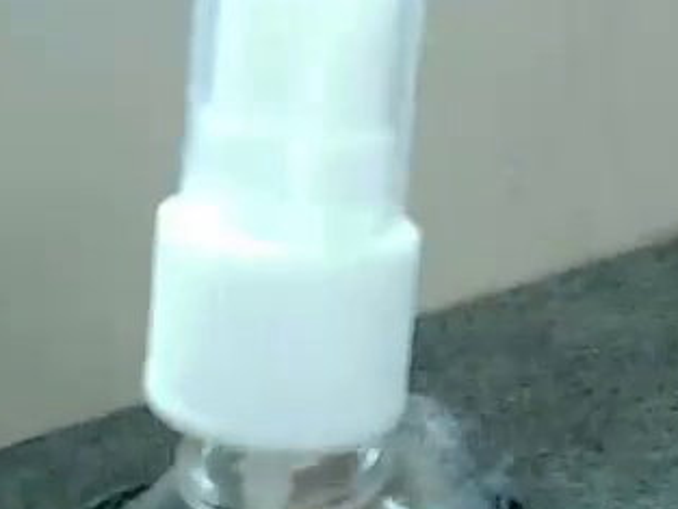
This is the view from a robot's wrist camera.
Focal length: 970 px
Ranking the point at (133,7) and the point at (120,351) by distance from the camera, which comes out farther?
The point at (120,351).

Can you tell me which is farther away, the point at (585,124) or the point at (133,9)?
The point at (585,124).

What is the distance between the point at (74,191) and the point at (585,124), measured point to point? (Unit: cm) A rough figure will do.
17 centimetres.

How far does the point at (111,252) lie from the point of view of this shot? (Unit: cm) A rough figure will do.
32 centimetres.

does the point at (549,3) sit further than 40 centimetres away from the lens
No.

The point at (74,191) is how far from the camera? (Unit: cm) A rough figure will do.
30 centimetres.

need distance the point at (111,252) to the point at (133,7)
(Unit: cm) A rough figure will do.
8 centimetres.

